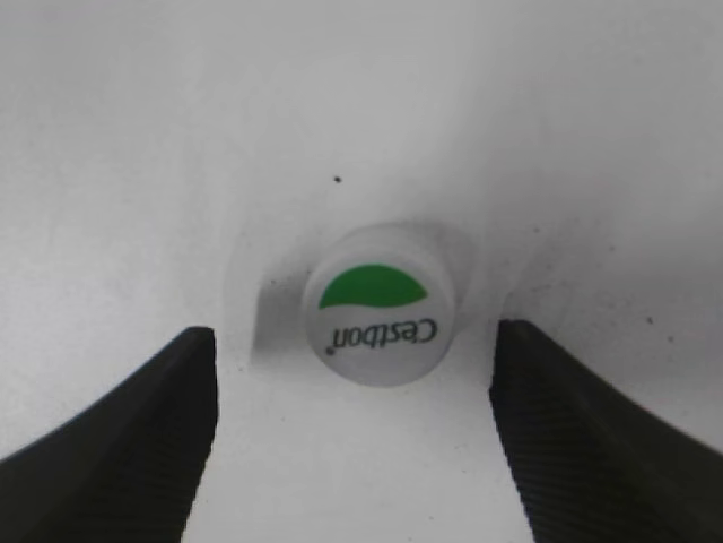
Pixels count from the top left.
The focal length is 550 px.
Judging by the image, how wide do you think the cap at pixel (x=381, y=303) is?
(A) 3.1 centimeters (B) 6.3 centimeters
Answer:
A
